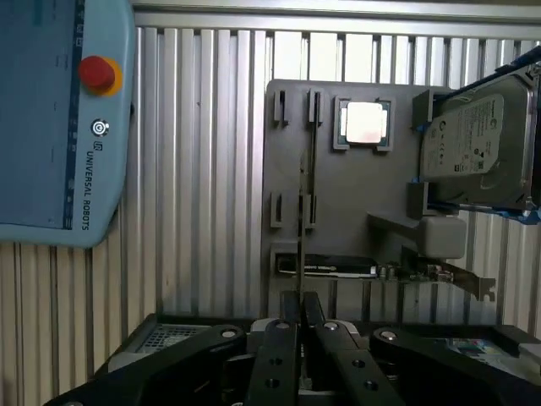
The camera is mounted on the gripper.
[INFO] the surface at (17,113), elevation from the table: 3 centimetres
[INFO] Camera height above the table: 37 centimetres
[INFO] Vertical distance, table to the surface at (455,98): 7 centimetres
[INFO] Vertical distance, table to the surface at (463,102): 8 centimetres
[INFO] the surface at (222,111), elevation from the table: 0 centimetres
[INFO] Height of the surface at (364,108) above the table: 2 centimetres
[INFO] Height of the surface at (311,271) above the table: 8 centimetres
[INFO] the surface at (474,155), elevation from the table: 10 centimetres
